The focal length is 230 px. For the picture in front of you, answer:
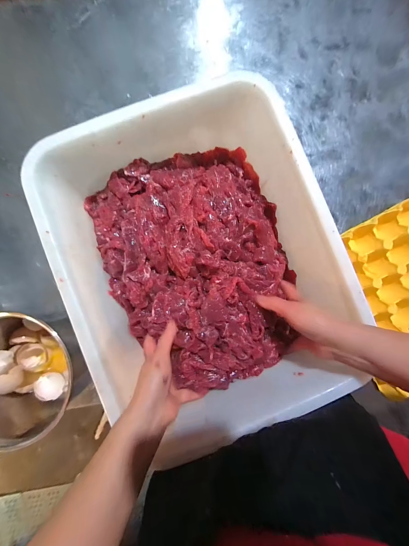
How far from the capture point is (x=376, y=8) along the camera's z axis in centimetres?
45.7

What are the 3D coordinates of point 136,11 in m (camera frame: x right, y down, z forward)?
(-0.131, -0.503, 0.438)

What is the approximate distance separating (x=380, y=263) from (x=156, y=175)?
422mm

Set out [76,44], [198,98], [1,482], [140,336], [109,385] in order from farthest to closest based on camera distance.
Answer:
[1,482] → [76,44] → [140,336] → [198,98] → [109,385]

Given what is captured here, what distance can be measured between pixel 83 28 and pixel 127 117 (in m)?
0.314

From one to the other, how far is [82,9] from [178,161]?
1.212 ft

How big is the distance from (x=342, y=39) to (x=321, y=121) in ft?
0.572

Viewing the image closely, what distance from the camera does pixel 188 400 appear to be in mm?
335

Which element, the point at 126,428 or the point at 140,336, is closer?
the point at 126,428

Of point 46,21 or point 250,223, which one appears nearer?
point 250,223

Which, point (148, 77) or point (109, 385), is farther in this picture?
point (148, 77)

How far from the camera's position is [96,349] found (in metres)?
0.287

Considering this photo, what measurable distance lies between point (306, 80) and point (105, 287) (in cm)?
54.8

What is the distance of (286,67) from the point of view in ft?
1.479

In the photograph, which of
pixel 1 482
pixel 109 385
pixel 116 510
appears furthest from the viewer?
pixel 1 482

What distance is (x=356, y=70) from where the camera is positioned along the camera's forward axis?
452 millimetres

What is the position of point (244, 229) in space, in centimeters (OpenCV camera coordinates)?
(6.6, -7.1, 37.3)

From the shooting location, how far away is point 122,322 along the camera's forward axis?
367 millimetres

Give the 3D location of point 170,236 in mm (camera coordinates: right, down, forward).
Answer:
(-52, -57, 351)

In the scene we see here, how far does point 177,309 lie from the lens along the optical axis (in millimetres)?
355

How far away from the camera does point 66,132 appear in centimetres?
29.4

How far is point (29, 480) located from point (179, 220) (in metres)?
1.545

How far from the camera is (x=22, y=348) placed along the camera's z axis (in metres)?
0.381
